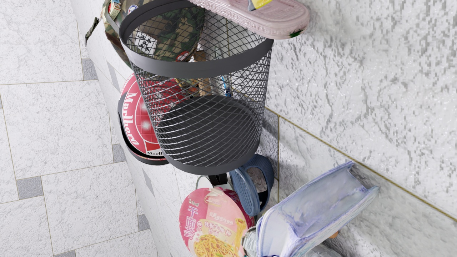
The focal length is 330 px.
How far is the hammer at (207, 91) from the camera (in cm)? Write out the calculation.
Opposite edges: (195, 52), (219, 185)
Physical size parallel to the image plane ≈ 30.6 cm
Apparent size = √((219 − 195)² + (185 − 52)²) = 135 px
Distance = focal length × physical size / apparent size = 330 × 30.6 / 135 = 74.8 cm
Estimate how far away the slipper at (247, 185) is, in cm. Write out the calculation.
Opposite edges: (233, 170), (257, 215)
Physical size parallel to the image plane ≈ 10.3 cm
Apparent size = √((257 − 233)² + (215 − 170)²) = 51 px
Distance = focal length × physical size / apparent size = 330 × 10.3 / 51 = 66.6 cm
